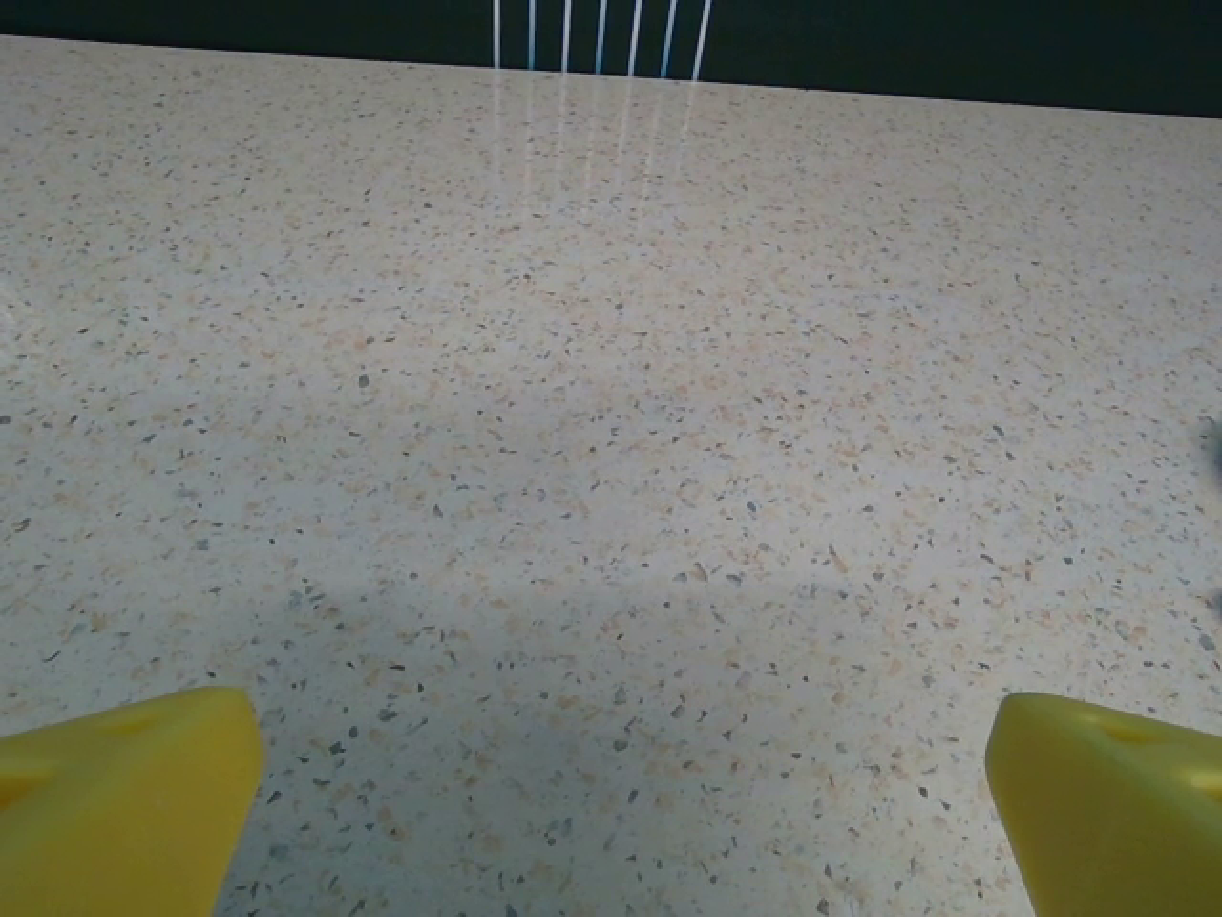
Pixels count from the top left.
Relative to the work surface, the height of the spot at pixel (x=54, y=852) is 9.9 centimetres.
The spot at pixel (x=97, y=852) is 9.4 centimetres above the work surface.
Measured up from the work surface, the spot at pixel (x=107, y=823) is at 9.5 centimetres.
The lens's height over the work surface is 17.0 centimetres.
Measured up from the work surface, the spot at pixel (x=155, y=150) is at 0.0 centimetres.
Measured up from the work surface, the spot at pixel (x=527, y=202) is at 0.0 centimetres.
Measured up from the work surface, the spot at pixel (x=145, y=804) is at 9.0 centimetres.
